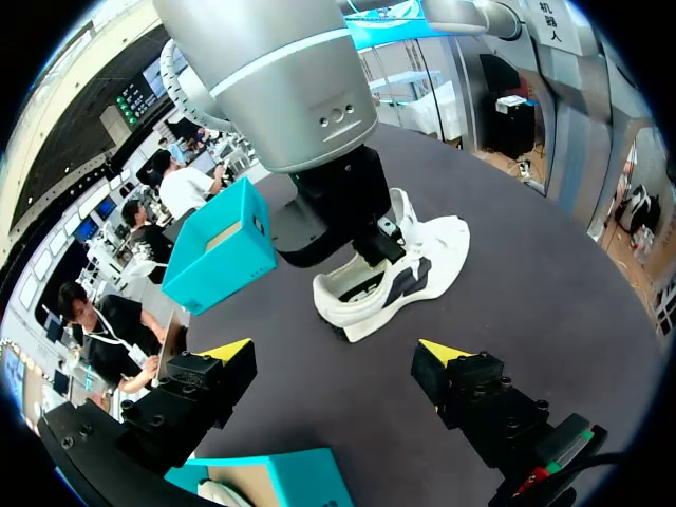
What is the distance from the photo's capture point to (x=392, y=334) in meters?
0.328

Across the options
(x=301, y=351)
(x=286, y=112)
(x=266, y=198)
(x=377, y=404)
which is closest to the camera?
(x=286, y=112)

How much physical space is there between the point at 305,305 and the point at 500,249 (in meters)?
0.389

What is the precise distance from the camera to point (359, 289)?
35.6 cm

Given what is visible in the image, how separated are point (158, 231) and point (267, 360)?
1.742 meters

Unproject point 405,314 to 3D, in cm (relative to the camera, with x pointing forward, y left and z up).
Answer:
(34.1, -11.1, -8.9)

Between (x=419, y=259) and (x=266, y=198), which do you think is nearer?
(x=419, y=259)

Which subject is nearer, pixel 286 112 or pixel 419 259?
pixel 286 112

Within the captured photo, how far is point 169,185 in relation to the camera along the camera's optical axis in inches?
50.11

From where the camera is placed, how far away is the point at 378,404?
265mm

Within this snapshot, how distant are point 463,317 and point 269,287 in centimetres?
40.2

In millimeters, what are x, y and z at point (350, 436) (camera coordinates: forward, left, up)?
(244, -20, -254)

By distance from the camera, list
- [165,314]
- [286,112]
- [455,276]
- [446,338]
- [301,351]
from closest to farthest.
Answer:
1. [286,112]
2. [446,338]
3. [455,276]
4. [301,351]
5. [165,314]

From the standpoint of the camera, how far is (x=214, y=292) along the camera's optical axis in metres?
0.511

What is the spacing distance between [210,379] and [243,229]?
418 mm

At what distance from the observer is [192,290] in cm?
48.1

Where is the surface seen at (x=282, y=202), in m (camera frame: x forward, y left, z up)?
(0.739, 0.183, 0.195)

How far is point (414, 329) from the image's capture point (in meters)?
0.319

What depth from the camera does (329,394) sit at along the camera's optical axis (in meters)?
0.299

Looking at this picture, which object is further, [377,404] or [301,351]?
[301,351]

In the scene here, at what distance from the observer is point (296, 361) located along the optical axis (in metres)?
0.356

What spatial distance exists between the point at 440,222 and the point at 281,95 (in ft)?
1.082

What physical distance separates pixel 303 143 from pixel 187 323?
7.751 ft
